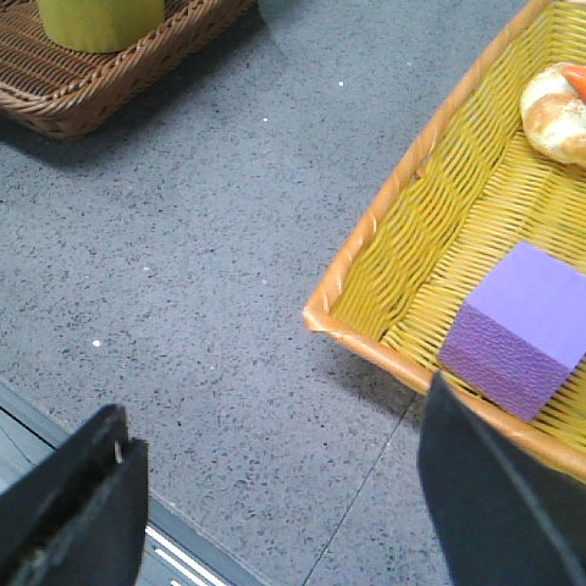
The correct sideways move for the gripper to avoid the yellow basket seen at (470, 192) is to the left.
Looking at the image, the purple block seen at (530, 322) is positioned relative to the yellow basket seen at (470, 192) in this vertical direction: down.
In image terms, to be aligned with the gripper, the purple block seen at (530, 322) must travel to the left.
